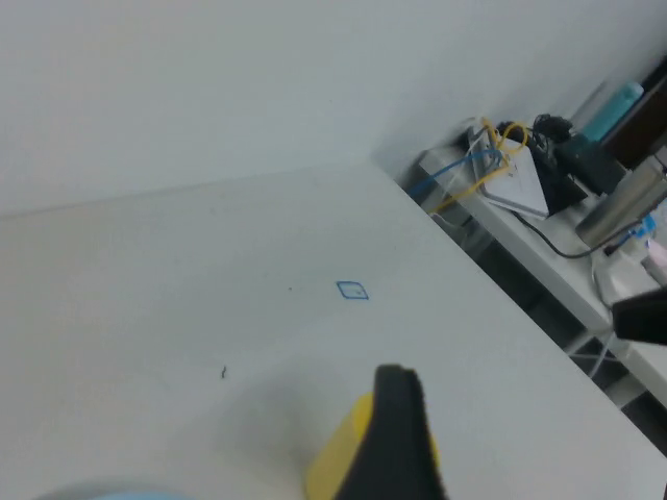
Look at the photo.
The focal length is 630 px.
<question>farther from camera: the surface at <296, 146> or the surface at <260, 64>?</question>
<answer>surface at <296, 146></answer>
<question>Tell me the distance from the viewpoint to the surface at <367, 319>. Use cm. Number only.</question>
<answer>67.4</answer>
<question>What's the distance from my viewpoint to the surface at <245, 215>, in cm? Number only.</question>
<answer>69.5</answer>
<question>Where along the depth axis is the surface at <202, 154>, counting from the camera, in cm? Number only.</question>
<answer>63.9</answer>
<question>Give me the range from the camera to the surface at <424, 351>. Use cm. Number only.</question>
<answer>68.6</answer>
